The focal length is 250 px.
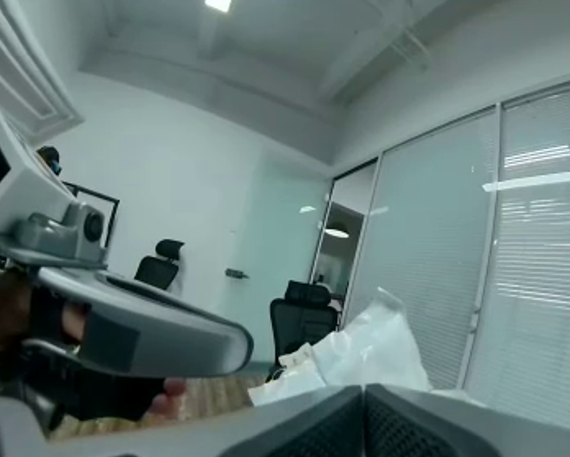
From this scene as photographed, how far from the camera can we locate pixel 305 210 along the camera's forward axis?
286.5 cm

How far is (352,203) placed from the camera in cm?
267.9

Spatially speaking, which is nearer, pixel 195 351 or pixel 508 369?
pixel 195 351

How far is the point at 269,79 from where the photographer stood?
2912 millimetres

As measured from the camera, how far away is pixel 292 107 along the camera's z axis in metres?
2.958

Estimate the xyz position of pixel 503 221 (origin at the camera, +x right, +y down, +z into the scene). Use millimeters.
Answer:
(998, -63, 858)

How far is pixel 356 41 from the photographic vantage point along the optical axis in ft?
7.344

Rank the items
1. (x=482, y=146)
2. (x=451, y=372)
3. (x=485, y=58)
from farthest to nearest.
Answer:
(x=485, y=58)
(x=482, y=146)
(x=451, y=372)

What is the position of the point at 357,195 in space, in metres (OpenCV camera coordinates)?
(0.789, -0.377, 2.654)

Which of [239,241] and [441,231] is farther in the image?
[239,241]

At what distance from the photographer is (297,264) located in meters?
2.764

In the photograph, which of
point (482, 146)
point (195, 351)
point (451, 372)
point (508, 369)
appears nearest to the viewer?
point (195, 351)

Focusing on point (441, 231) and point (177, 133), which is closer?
point (441, 231)

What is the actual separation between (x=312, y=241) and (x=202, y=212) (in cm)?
121.7

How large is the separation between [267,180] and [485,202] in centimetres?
219.1

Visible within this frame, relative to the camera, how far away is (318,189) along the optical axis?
294.0cm

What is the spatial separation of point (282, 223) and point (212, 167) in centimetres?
94.5

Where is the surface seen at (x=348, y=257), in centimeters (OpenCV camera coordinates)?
(67.9, 31.8, 261.8)

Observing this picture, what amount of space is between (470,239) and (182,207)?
251.1 centimetres

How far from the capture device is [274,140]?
2.857m

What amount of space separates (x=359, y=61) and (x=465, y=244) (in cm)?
222.1

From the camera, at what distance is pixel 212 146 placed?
8.801 feet

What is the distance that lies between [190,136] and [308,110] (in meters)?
1.404
